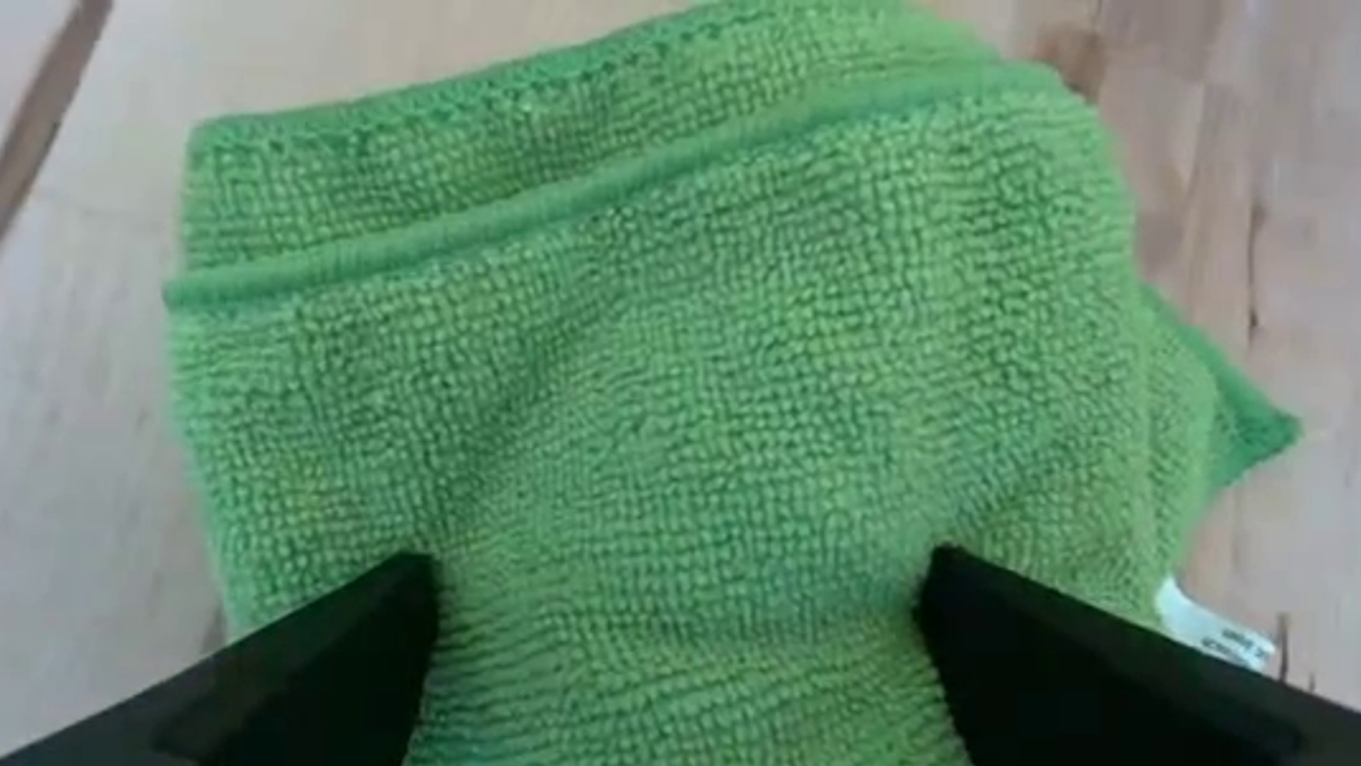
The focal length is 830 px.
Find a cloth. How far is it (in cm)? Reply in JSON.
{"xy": [662, 459], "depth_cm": 9.6}
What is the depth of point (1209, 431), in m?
0.118
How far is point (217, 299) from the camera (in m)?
0.100
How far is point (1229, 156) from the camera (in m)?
0.139
